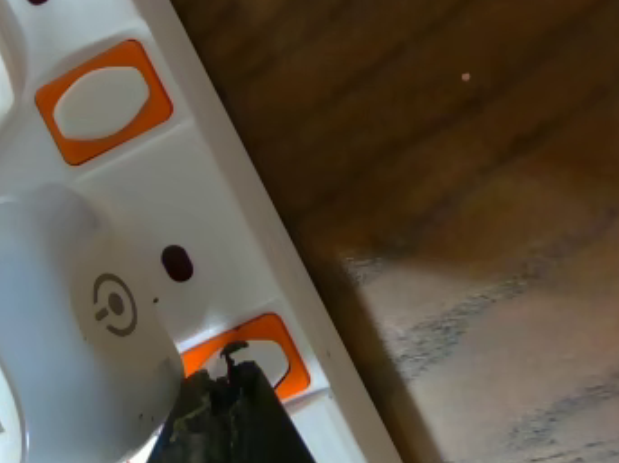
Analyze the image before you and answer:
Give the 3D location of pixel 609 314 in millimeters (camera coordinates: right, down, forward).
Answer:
(51, 14, 112)

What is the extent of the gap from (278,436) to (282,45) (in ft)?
0.235

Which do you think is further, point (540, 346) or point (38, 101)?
point (540, 346)

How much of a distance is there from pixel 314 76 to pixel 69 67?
4.5 centimetres

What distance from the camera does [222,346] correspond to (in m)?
0.105

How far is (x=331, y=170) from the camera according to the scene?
4.55 inches

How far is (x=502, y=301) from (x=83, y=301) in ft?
0.249

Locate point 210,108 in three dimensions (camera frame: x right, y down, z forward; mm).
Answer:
(-19, -23, 109)

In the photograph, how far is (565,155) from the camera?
0.107 meters

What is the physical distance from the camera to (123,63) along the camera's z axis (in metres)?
0.097

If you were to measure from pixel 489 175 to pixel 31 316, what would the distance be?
8.0 cm

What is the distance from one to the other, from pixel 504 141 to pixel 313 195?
35mm

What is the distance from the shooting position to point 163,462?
2.70 inches

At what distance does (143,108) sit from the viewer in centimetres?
9.9

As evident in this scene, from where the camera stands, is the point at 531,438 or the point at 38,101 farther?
the point at 531,438

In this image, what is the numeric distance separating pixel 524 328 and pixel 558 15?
2.16 inches

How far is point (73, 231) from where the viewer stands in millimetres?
80

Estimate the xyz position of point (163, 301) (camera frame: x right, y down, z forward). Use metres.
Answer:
(-0.026, 0.013, 0.103)

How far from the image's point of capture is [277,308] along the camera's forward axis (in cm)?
10.7

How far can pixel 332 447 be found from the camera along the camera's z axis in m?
0.110
